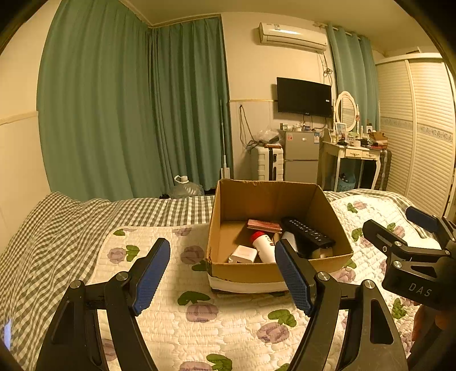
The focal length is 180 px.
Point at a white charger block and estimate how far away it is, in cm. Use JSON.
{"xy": [244, 254], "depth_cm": 28.6}
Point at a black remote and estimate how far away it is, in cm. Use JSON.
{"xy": [308, 233], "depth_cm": 29.3}
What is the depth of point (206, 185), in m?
2.285
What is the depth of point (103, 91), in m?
0.944
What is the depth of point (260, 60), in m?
1.606
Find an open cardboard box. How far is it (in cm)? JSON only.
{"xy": [228, 200], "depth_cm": 36.7}
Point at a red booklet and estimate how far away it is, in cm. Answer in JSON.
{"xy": [264, 225], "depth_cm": 33.9}
